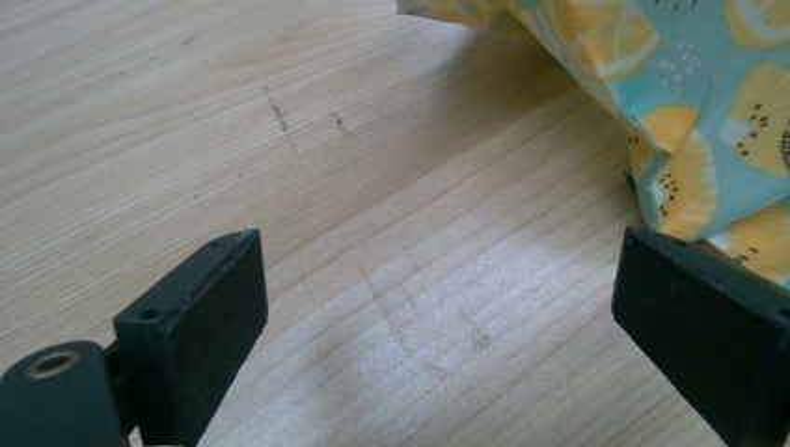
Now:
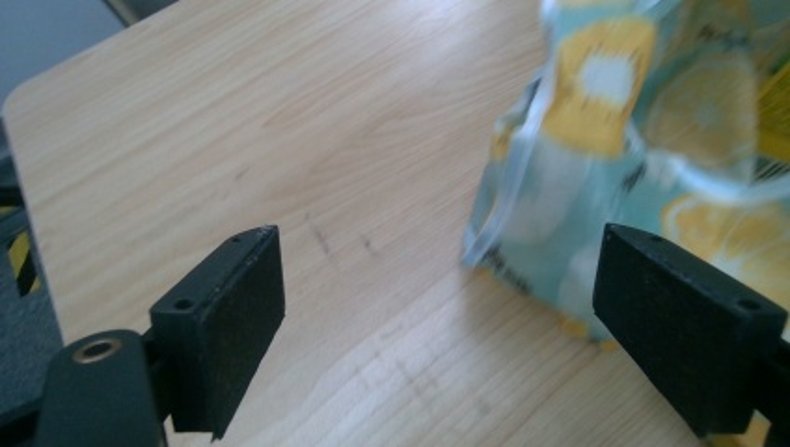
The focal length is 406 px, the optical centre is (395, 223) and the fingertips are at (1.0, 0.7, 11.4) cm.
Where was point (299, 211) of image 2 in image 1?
[256, 82]
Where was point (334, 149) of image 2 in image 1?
[312, 17]
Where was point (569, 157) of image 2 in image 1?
out of view
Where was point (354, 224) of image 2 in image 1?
[326, 99]
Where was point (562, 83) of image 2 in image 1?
out of view
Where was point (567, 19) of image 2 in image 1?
out of view
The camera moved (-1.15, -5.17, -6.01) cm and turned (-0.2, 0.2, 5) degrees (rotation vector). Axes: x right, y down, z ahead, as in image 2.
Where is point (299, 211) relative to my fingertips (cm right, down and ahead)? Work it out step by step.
Match in image 1: (256, 82)
Lens distortion: small
Corrected for the turn = (256, 82) rotated by (0.2, -0.2, -5) degrees = (242, 93)
Parallax in y = 93 - 211 = -118 px
Pixels from centre = 93 - 223 = -130 px
Depth = (focal length * move down - pixels from centre * move ahead) / parallax = (406 * (-5.17) - (-130) * (-6.01)) / (-118) = (-2099.02 - 781.3) / (-118) = -2880.32 / (-118) = 24.4 cm
Right of the camera = (x - centre x) * depth / focal length = (299 - 395) * 24.4 / 406 = -5.8 cm
Down from the camera = (y - centre y) * depth / focal length = (211 - 223) * 24.4 / 406 = -0.7 cm
From the fingertips = (right, down, depth) - fingertips = (-5.8, -0.7, 24.4) - (1.0, 0.7, 11.4) = (-6.8, -1.4, 13.0) cm
Between the fingers? no
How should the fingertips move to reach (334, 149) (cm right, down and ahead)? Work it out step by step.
Match in image 1: (312, 17)
Lens distortion: small
Corrected for the turn = (312, 17) rotated by (0.2, -0.2, -5) degrees = (293, 23)
Parallax in y = 23 - 149 = -126 px
Pixels from centre = 23 - 223 = -200 px
Depth = (focal length * move down - pixels from centre * move ahead) / parallax = (406 * (-5.17) - (-200) * (-6.01)) / (-126) = (-2099.02 - 1202) / (-126) = -3301.02 / (-126) = 26.2 cm
Right of the camera = (x - centre x) * depth / focal length = (334 - 395) * 26.2 / 406 = -3.9 cm
Down from the camera = (y - centre y) * depth / focal length = (149 - 223) * 26.2 / 406 = -4.8 cm
From the fingertips = (right, down, depth) - fingertips = (-3.9, -4.8, 26.2) - (1.0, 0.7, 11.4) = (-4.9, -5.5, 14.8) cm
Between the fingers? no
